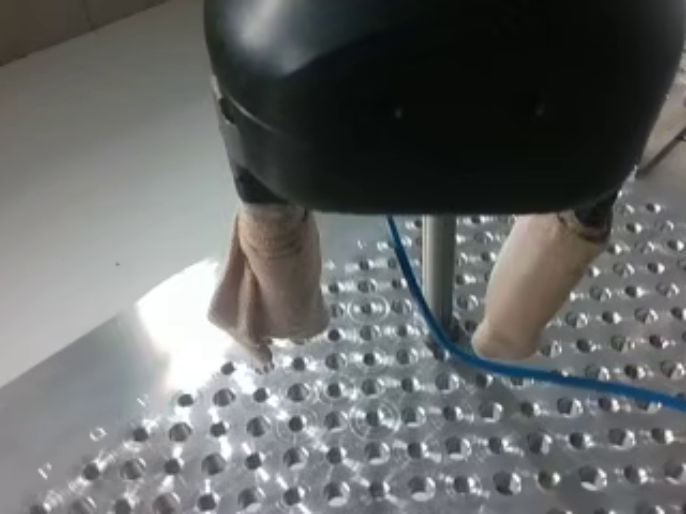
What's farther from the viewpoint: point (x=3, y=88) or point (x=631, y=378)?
point (x=3, y=88)

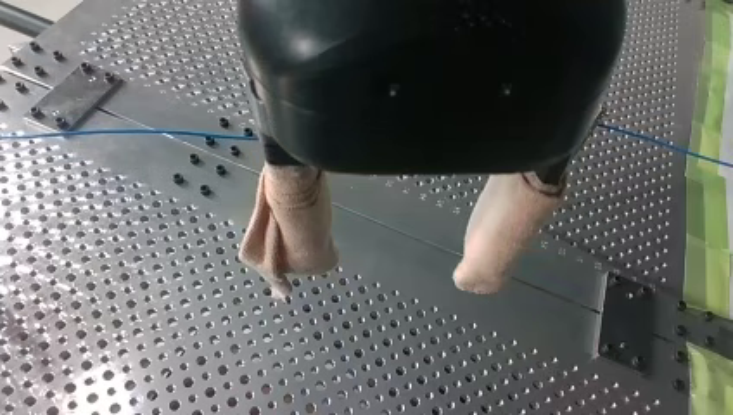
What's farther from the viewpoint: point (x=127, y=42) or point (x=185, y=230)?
point (x=127, y=42)

